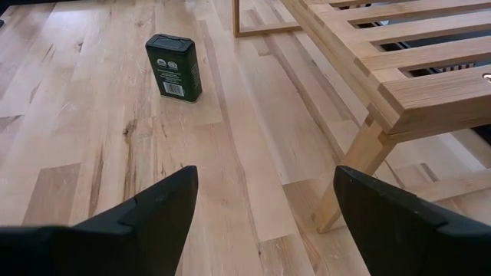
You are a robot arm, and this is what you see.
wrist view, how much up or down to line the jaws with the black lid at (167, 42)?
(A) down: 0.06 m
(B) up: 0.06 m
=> (B) up: 0.06 m
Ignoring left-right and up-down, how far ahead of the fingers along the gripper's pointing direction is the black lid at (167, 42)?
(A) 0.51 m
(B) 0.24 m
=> (B) 0.24 m
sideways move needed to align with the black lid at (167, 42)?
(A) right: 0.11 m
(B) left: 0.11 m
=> (B) left: 0.11 m
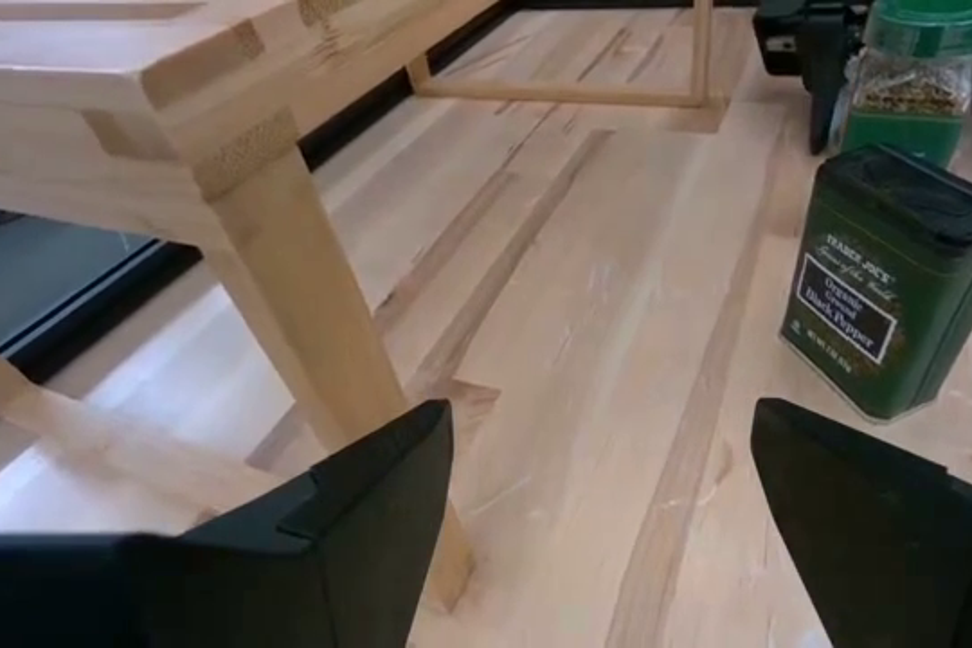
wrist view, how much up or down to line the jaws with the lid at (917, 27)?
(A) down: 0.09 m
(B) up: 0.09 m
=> (B) up: 0.09 m
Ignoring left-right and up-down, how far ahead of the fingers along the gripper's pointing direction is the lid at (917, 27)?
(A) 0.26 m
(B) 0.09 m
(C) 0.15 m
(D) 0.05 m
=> (C) 0.15 m
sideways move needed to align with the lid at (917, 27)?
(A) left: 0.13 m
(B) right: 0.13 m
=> (B) right: 0.13 m
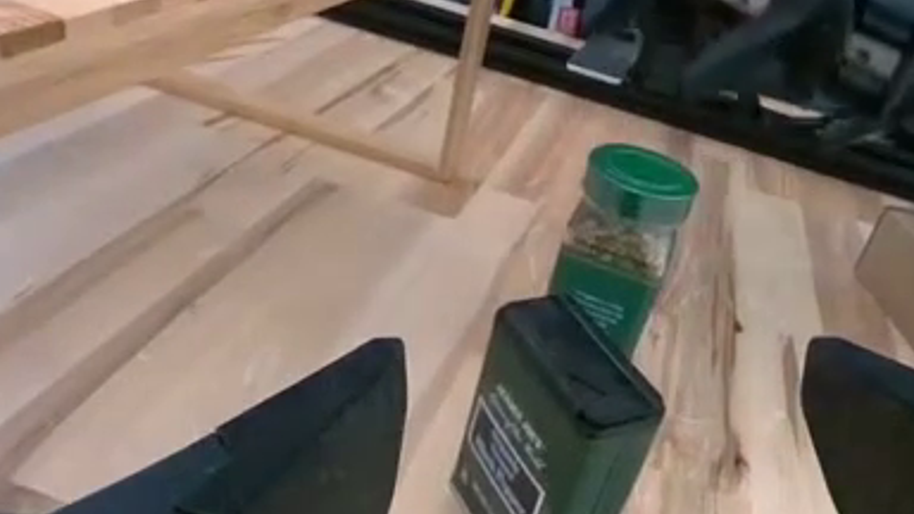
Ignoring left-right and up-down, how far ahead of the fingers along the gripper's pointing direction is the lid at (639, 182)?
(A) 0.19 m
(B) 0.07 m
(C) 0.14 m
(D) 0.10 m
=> (A) 0.19 m
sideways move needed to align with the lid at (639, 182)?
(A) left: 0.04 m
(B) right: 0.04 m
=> (B) right: 0.04 m
